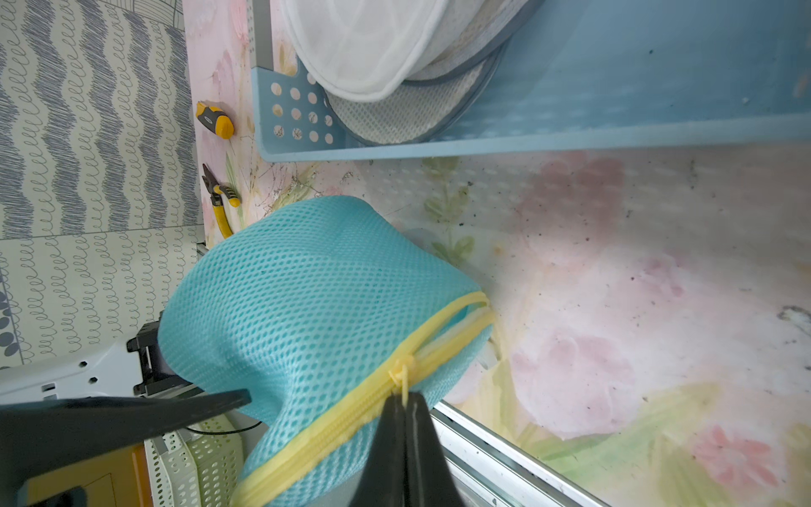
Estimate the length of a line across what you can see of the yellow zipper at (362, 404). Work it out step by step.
Physical size ≈ 1.1 cm
Opposite edges: (351, 391), (374, 418)
Size in pixels = √((374 - 351)² + (418 - 391)²) = 35 px
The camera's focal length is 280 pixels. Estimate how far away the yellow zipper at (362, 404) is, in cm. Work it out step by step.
Depth = focal length · physical size / size in pixels = 280 · 1.1 / 35 = 8.8 cm
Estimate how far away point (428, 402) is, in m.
0.11
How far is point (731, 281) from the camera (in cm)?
13.3
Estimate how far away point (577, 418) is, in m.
0.18
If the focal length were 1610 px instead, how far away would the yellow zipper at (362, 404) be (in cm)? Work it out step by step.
Depth = focal length · physical size / size in pixels = 1610 · 1.1 / 35 = 50.6 cm
